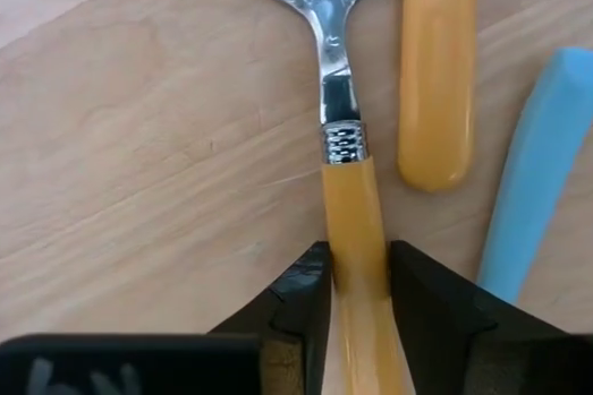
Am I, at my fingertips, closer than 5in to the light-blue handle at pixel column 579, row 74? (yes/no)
yes
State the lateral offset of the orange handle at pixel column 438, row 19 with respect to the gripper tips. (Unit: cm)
Just about 1.5cm right.
